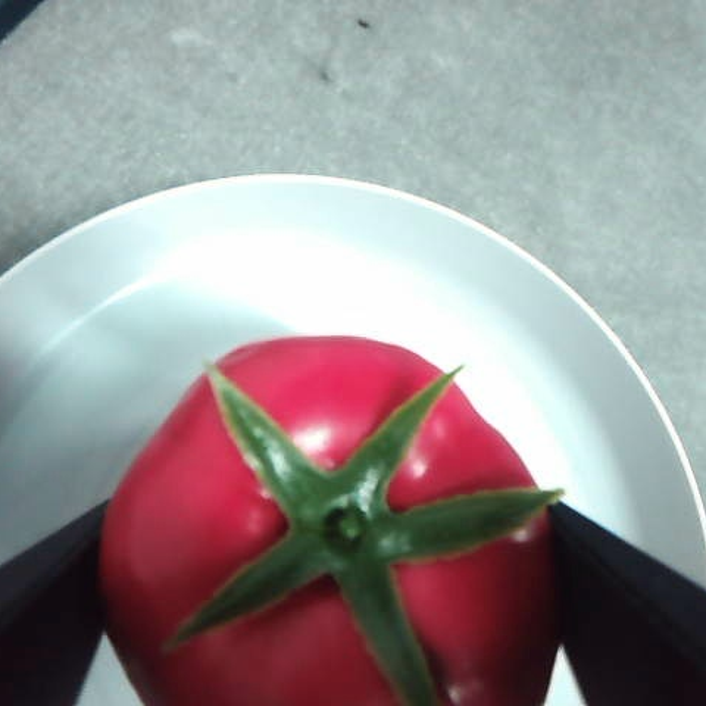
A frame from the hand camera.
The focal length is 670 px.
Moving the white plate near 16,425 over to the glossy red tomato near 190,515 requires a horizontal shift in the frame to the right.
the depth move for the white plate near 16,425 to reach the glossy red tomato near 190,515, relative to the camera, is closer
